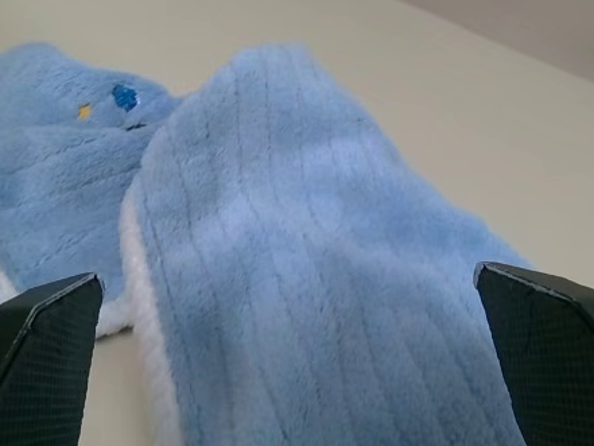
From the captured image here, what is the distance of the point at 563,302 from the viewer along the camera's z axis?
0.262 ft

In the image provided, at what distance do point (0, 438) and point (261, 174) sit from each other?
13.3cm

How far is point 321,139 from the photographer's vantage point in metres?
0.195

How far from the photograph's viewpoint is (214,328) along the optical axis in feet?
0.453

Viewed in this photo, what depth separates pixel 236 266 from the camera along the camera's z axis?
15.1cm

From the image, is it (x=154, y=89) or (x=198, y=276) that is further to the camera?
(x=154, y=89)

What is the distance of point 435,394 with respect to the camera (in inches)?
4.96

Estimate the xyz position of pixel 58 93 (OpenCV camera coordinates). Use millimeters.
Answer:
(-98, -53, 211)

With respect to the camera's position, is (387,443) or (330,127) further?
(330,127)

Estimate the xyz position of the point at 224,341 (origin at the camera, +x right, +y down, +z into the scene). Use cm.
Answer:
(-1.9, 3.1, 13.5)

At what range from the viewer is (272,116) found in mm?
191

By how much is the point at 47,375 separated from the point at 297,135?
0.137 metres

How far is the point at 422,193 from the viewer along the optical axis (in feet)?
0.618

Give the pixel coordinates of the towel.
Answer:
(276, 333)

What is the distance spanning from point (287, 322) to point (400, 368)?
0.030m

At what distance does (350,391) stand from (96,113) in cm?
15.0

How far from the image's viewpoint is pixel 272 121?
190mm

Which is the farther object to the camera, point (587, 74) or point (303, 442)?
point (587, 74)
